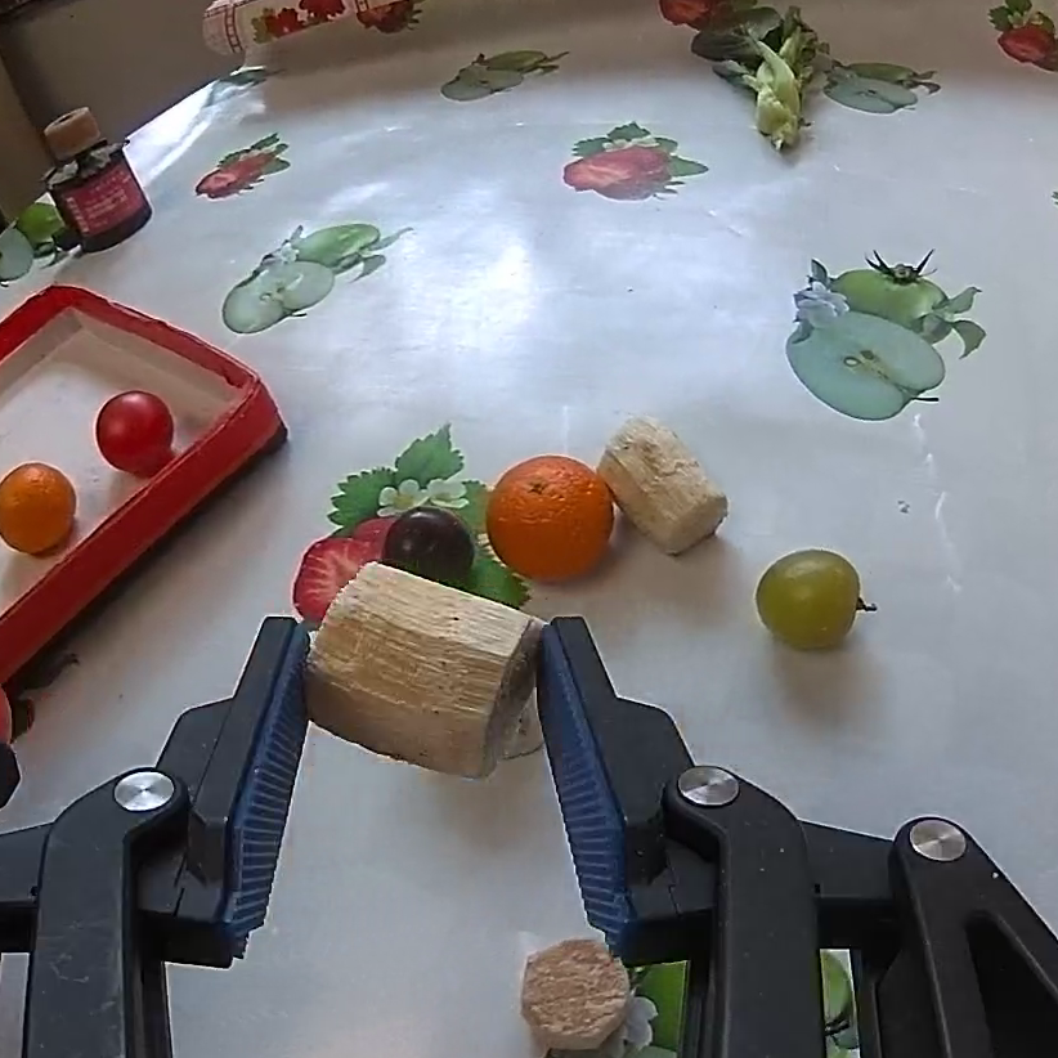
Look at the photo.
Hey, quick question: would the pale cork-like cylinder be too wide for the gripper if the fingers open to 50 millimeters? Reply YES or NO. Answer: NO
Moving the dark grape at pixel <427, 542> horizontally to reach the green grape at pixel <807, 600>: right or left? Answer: Right
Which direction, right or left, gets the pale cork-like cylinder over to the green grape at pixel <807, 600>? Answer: Right
